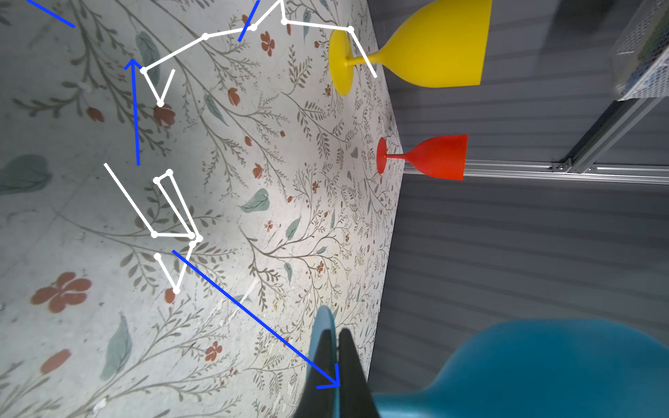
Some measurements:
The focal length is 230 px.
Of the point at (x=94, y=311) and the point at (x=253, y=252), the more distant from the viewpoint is the point at (x=253, y=252).
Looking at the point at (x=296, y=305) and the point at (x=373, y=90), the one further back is the point at (x=373, y=90).
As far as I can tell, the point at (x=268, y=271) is 22.9 cm from the camera.
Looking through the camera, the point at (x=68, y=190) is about 10.4 cm away.
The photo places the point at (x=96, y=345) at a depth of 11.8 cm.
